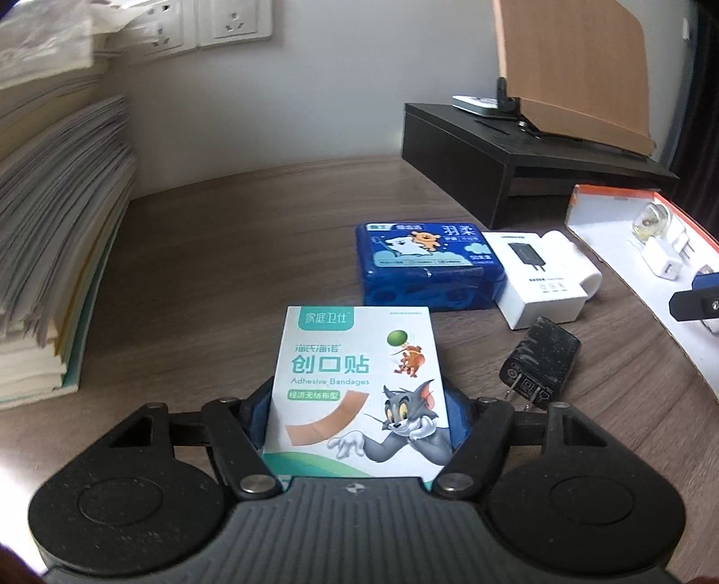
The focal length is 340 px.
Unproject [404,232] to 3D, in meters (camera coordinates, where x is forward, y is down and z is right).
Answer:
(0.212, -0.048, 0.031)

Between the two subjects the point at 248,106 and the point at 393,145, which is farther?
the point at 393,145

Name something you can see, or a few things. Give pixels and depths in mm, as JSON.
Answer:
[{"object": "white tray", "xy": [629, 279], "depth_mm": 241}, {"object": "wooden desk", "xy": [225, 270], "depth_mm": 232}]

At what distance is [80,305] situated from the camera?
0.175 m

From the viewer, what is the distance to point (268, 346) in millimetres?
184

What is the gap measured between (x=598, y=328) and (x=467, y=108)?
288 mm

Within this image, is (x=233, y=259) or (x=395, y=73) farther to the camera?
(x=395, y=73)

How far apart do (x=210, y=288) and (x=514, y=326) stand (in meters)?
0.202

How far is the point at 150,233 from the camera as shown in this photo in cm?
27.0

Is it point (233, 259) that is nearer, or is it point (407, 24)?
point (233, 259)

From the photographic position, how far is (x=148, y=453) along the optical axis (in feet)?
0.204

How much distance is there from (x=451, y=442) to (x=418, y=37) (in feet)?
1.455

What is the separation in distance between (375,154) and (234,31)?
0.245 m

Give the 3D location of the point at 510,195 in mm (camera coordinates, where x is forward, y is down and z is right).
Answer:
(338, -126, 173)

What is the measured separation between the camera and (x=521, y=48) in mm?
244

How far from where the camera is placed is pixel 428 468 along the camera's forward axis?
10.4 cm

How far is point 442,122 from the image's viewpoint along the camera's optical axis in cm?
29.9

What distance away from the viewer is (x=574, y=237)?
288 mm
